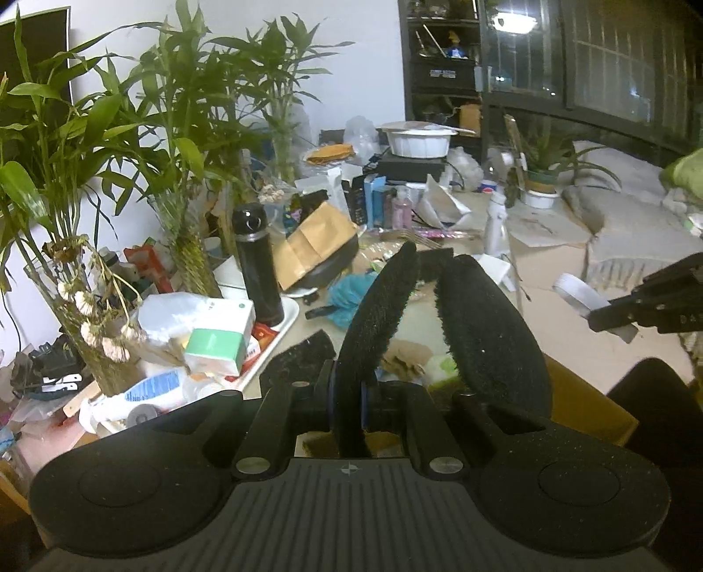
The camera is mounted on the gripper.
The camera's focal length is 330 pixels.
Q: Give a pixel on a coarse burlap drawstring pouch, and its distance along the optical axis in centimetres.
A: I can't tell, because I don't see any coarse burlap drawstring pouch.
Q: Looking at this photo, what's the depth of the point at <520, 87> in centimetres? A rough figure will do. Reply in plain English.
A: I'd say 170 cm.
